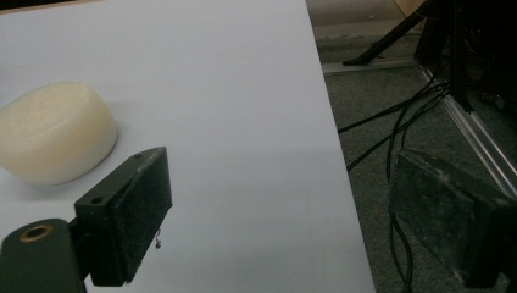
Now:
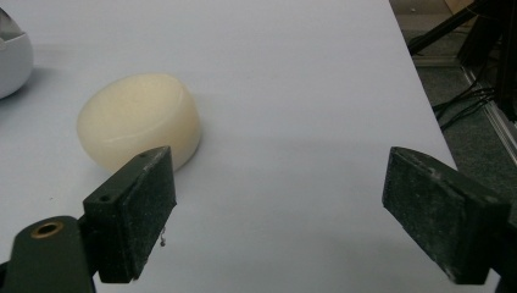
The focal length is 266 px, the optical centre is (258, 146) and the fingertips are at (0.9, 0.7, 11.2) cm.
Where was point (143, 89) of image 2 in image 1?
[50, 96]
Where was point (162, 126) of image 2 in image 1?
[64, 127]
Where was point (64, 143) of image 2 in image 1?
out of view
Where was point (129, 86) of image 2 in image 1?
[38, 95]
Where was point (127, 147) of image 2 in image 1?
[27, 149]
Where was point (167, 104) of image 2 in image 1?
[71, 107]
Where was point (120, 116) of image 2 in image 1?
[23, 122]
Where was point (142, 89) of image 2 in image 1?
[49, 97]
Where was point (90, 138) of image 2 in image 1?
out of view
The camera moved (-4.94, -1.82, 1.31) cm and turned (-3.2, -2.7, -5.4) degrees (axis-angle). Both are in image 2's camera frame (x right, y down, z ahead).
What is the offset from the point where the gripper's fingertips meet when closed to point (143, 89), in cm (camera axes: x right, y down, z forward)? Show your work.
Match in image 1: (50, 96)
Lens distortion: small
With the camera's turn undone = (50, 96) rotated by (3.2, 2.7, 5.4) degrees = (73, 64)
Parallax in x = 73 - 143 = -70 px
Pixels from centre = 73 - 258 = -185 px
Depth = (focal length * move right - pixels from centre * move ahead) / parallax = (266 * (-4.94) - (-185) * 1.31) / (-70) = (-1314.04 - (-242.35)) / (-70) = -1071.69 / (-70) = 15.3 cm
Right of the camera = (x - centre x) * depth / focal length = (143 - 258) * 15.3 / 266 = -6.6 cm
Down from the camera = (y - centre y) * depth / focal length = (89 - 146) * 15.3 / 266 = -3.3 cm
From the fingertips = (right, down, depth) - fingertips = (-6.6, -3.3, 15.3) - (0.9, 0.7, 11.2) = (-7.5, -4.0, 4.1) cm
If I closed now, would that point be between the fingertips? no
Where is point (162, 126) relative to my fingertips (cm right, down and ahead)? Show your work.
Match in image 1: (64, 127)
Lens distortion: small
With the camera's turn undone = (64, 127) rotated by (3.2, 2.7, 5.4) degrees = (84, 96)
Parallax in x = 84 - 162 = -78 px
Pixels from centre = 84 - 258 = -174 px
Depth = (focal length * move right - pixels from centre * move ahead) / parallax = (266 * (-4.94) - (-174) * 1.31) / (-78) = (-1314.04 - (-227.94)) / (-78) = -1086.1 / (-78) = 13.9 cm
Right of the camera = (x - centre x) * depth / focal length = (162 - 258) * 13.9 / 266 = -5.0 cm
Down from the camera = (y - centre y) * depth / focal length = (126 - 146) * 13.9 / 266 = -1.0 cm
From the fingertips = (right, down, depth) - fingertips = (-5.0, -1.0, 13.9) - (0.9, 0.7, 11.2) = (-5.9, -1.7, 2.7) cm
If I closed now, would that point be between the fingertips? no
